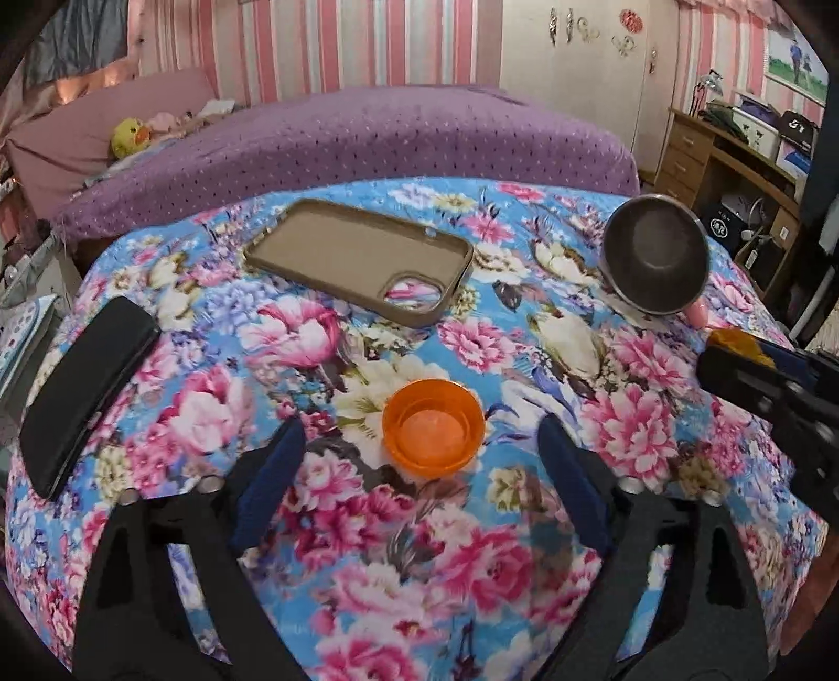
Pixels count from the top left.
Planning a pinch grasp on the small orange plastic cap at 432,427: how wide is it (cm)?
4.0cm
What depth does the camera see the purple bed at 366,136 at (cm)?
66.8cm
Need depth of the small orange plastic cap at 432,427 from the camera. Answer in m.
0.131m
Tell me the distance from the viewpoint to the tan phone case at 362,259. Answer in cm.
19.6cm
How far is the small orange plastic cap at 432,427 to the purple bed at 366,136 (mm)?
754mm
